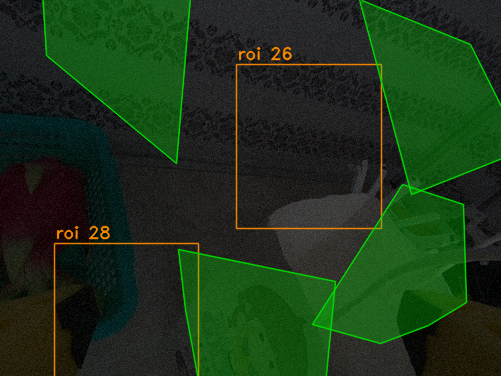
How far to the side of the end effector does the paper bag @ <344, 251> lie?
8.5 cm right
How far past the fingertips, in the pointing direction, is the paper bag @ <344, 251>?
15.0 cm
